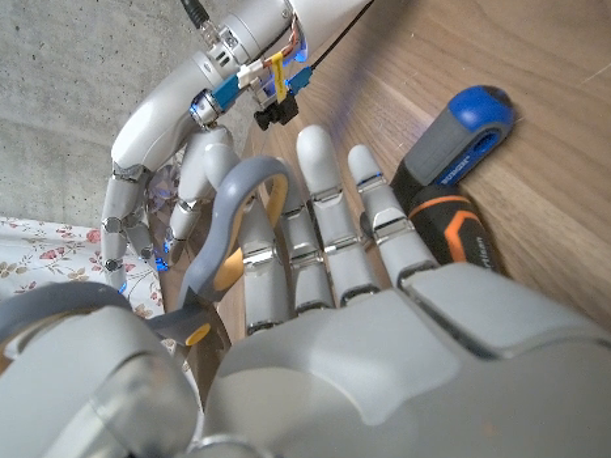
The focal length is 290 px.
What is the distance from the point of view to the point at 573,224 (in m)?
0.147

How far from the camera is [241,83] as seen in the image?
216 millimetres

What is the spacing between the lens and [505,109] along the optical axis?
164 mm

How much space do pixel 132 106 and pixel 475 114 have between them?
853 millimetres

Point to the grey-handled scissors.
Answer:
[200, 278]

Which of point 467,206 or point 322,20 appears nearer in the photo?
point 467,206

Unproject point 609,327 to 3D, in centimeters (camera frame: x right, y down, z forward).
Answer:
(11.6, 3.6, 13.0)

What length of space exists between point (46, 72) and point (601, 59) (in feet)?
3.205

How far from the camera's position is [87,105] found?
721 millimetres

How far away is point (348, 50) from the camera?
0.379 m

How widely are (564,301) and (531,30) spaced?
13.6 cm

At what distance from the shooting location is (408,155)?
197 millimetres

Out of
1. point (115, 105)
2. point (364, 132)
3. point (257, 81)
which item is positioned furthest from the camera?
point (115, 105)

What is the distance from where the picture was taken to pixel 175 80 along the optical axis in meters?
0.224

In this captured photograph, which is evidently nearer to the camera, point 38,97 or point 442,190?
point 442,190

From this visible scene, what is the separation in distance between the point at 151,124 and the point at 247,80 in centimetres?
8.2

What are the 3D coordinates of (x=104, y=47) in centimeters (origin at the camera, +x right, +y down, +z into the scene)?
(-49.7, -41.0, 66.4)

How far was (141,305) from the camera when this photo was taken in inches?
28.26
